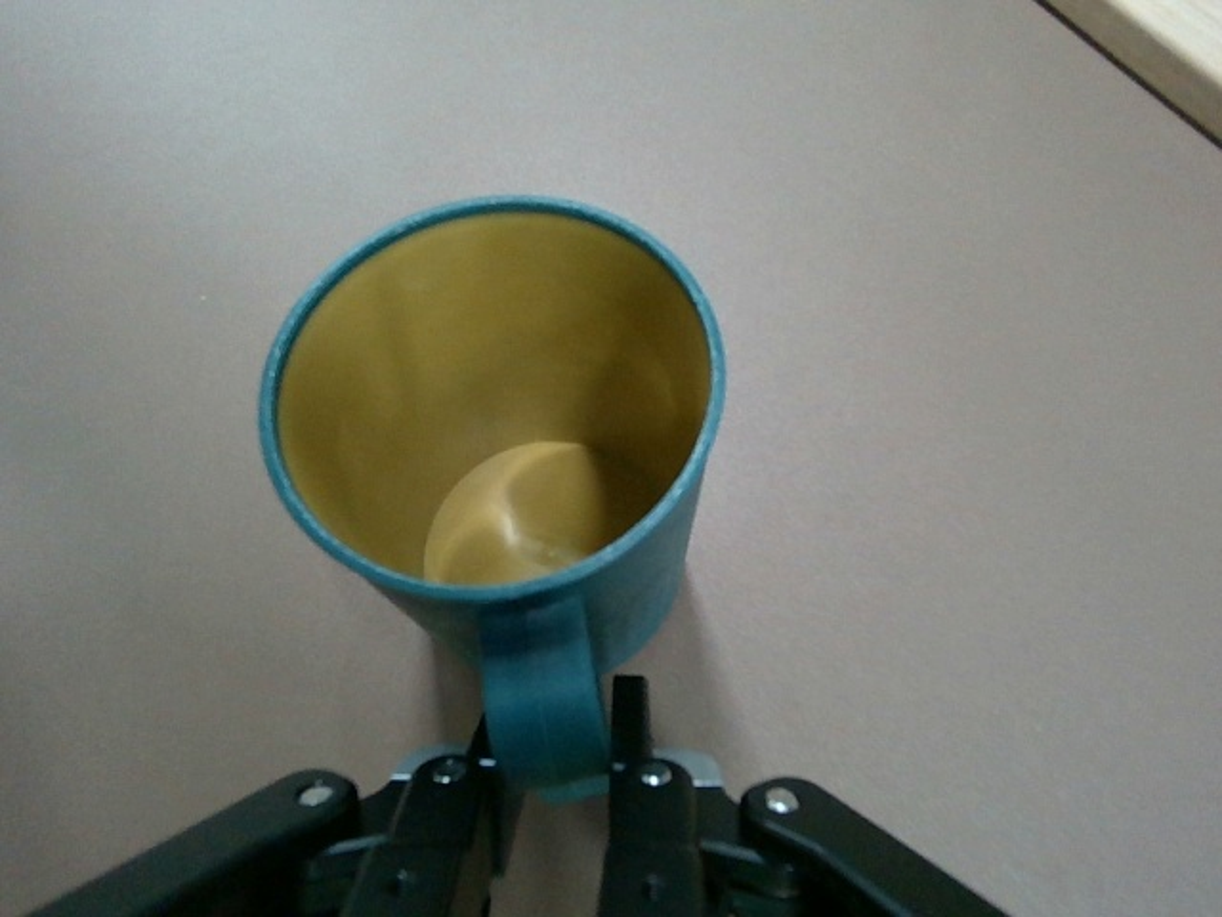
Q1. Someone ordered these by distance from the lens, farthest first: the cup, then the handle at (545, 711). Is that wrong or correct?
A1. correct

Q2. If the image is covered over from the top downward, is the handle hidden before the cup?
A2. no

